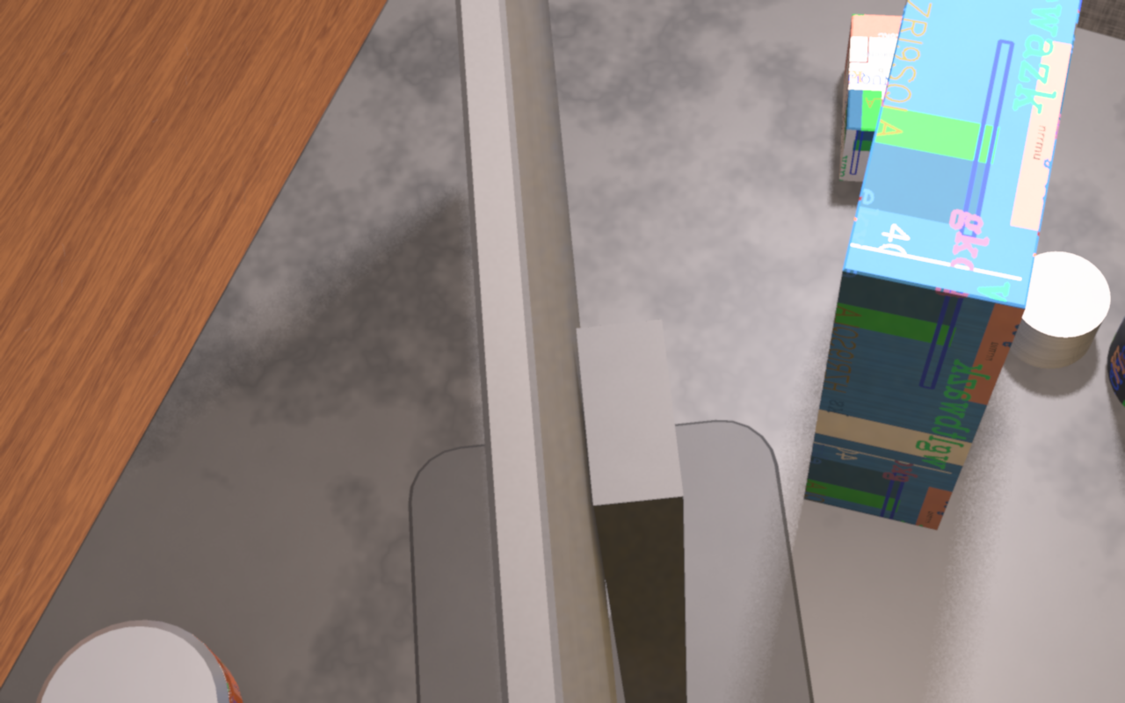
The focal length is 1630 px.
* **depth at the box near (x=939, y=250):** 0.54m
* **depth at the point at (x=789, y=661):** 0.70m
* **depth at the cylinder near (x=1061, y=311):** 0.73m
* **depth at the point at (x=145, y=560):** 0.75m
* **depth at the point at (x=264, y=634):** 0.73m
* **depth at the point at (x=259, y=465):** 0.77m
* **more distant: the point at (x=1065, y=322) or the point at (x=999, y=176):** The point at (x=1065, y=322)
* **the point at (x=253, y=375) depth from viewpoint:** 0.79m
